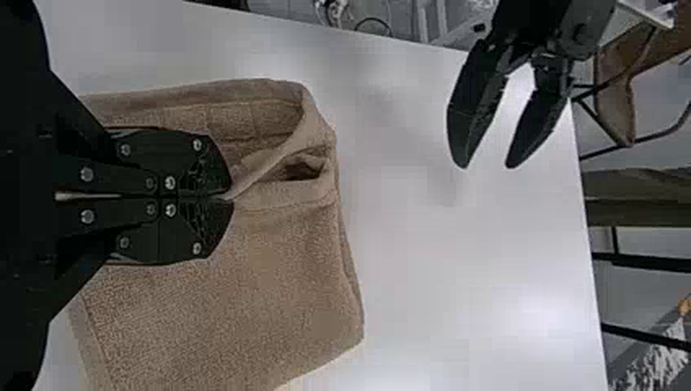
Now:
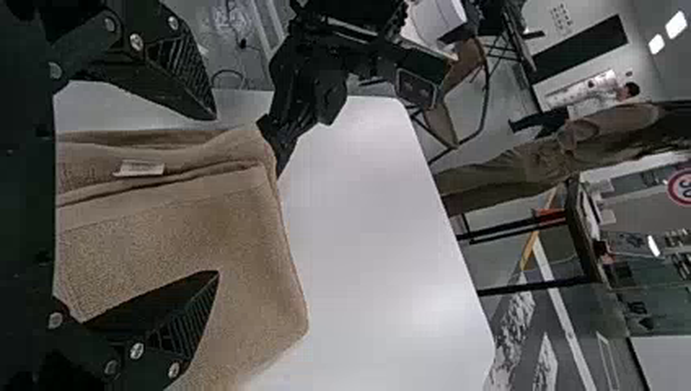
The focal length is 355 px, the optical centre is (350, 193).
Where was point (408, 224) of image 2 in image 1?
[527, 235]
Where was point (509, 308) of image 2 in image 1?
[645, 354]
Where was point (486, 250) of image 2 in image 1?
[634, 279]
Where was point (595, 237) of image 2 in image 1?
out of view
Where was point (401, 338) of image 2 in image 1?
[475, 374]
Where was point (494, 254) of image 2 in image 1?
[643, 286]
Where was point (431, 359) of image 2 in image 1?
out of view
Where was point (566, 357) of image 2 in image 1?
out of view
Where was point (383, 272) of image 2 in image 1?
[474, 289]
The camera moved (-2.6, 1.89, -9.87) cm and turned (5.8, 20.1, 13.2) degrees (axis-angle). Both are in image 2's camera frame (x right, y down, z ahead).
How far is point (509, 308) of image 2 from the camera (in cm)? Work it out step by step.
In image 1: (645, 354)
Lens distortion: small
With the camera's turn undone = (645, 354) rotated by (-5.8, -20.1, -13.2) degrees = (510, 313)
Parallax in y = 313 - 308 = 5 px, too small to triangulate
Estimated depth ≈ 336.9 cm
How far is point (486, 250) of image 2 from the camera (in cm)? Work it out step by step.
In image 1: (634, 279)
Lens distortion: small
With the camera's turn undone = (634, 279) rotated by (-5.8, -20.1, -13.2) degrees = (486, 254)
Parallax in y = 254 - 250 = 4 px, too small to triangulate
Estimated depth ≈ 340.4 cm
